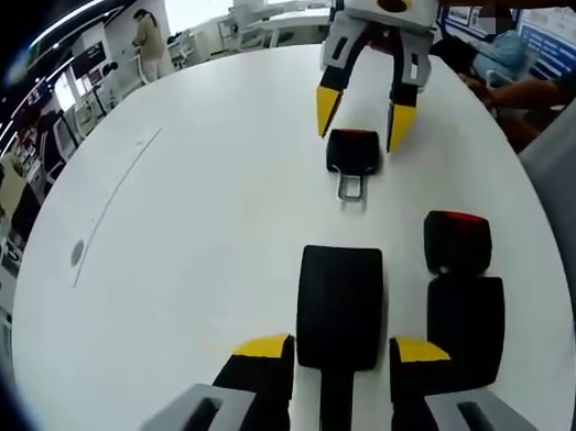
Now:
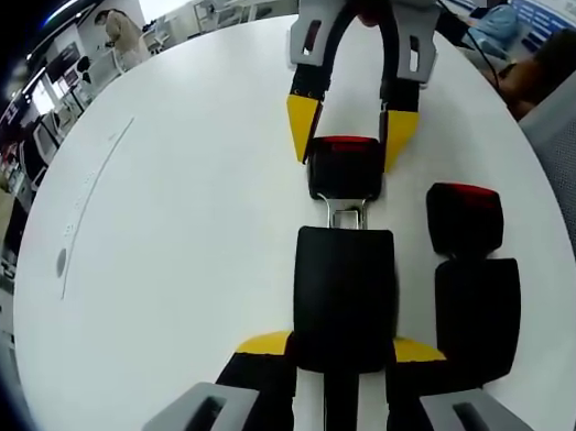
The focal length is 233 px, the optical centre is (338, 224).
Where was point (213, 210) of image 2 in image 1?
[233, 222]
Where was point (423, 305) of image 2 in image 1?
[416, 317]
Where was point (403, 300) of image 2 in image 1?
[398, 312]
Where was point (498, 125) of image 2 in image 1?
[499, 157]
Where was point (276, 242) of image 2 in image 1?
[289, 254]
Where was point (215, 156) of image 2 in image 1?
[237, 173]
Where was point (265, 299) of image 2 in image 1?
[276, 303]
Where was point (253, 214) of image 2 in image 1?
[270, 229]
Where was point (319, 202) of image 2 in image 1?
moved
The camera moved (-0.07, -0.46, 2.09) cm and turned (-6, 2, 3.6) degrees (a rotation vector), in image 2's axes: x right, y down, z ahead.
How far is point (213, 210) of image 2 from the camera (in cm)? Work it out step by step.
Match in image 1: (233, 222)
Lens distortion: too large to triangulate
Estimated depth ≈ 16.0 cm
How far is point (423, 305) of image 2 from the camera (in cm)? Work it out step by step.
Match in image 1: (416, 317)
Lens distortion: too large to triangulate
Estimated depth ≈ 13.2 cm
